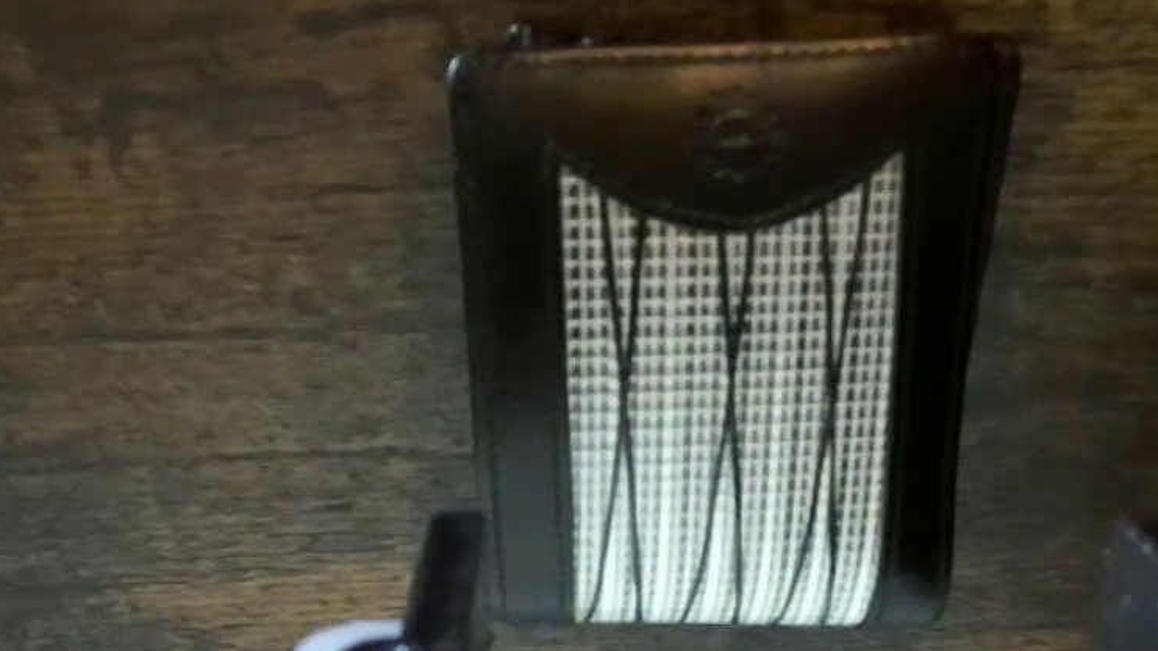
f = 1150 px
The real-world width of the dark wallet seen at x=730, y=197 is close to 8.9 cm.
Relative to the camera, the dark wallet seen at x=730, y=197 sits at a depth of 19.1 cm.
